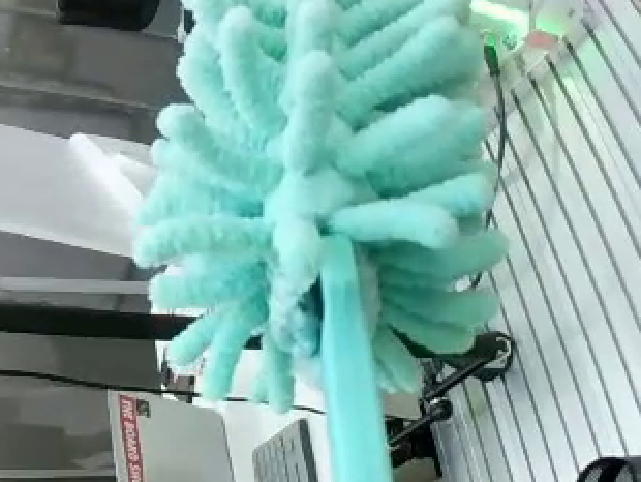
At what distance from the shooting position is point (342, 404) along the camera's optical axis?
12.5cm

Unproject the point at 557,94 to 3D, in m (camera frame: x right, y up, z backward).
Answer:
(0.223, 0.144, -0.687)

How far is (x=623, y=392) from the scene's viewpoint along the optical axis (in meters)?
0.58

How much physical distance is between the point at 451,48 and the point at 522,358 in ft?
1.94

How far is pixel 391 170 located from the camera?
146mm

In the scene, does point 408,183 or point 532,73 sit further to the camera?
point 532,73

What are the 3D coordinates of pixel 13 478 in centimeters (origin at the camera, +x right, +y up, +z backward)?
(-114.6, -84.9, -253.1)

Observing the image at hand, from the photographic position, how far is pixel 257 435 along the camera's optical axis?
0.95m

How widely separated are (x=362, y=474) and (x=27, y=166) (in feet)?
2.85

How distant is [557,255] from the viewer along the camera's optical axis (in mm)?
673

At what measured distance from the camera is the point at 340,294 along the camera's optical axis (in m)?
0.14

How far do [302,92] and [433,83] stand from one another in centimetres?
2.9

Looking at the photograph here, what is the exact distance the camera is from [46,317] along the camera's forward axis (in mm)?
433

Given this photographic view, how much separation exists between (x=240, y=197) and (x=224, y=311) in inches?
0.96

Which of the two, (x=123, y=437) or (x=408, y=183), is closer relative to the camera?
(x=408, y=183)

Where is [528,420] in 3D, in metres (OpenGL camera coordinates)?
(0.197, -0.167, -0.677)

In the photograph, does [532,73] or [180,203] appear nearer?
[180,203]

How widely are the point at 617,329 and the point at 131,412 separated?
613mm

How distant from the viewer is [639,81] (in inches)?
23.62

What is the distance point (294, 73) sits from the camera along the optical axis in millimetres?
147
